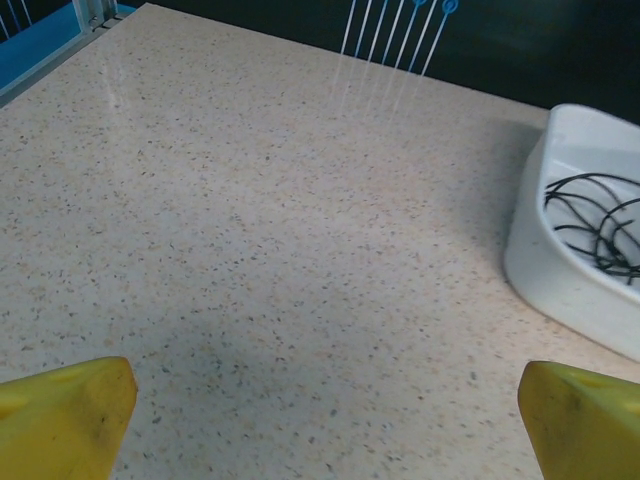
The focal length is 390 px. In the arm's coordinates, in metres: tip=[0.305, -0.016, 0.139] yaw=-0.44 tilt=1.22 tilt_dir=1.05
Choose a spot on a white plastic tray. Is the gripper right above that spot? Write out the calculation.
White plastic tray: at (583, 140)
Where the gripper would land: below the image
Gap right in the image ~ 0.286 m
Gap up in the image ~ 0.309 m
Image right, in the arm's axes = (cos(yaw), sin(yaw)) = (cos(-0.44), sin(-0.44)) = (0.905, -0.426)
Image up, in the arm's axes = (-sin(yaw), cos(yaw)) = (0.426, 0.905)
Move = gap right * image right + gap up * image up = 0.286 * (0.905, -0.426) + 0.309 * (0.426, 0.905) = (0.390, 0.158) m
New position = tip + move = (0.305, -0.016) + (0.390, 0.158) = (0.695, 0.142) m
Distance to move = sqrt(0.390**2 + 0.158**2) = 0.421 m
Lined up (within 0.02 m)? 0.421 >= 0.02, so no
